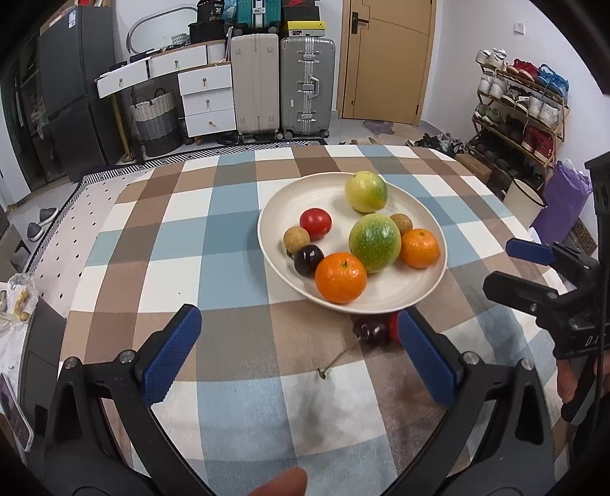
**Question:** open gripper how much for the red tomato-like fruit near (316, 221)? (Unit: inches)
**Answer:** Just about 1.1 in.

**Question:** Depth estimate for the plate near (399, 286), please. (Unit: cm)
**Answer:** The depth is 20.9 cm.

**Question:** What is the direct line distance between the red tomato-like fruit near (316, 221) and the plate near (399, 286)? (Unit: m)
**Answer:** roughly 0.105 m

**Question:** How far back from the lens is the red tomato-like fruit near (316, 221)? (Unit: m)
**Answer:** That's 0.234 m.

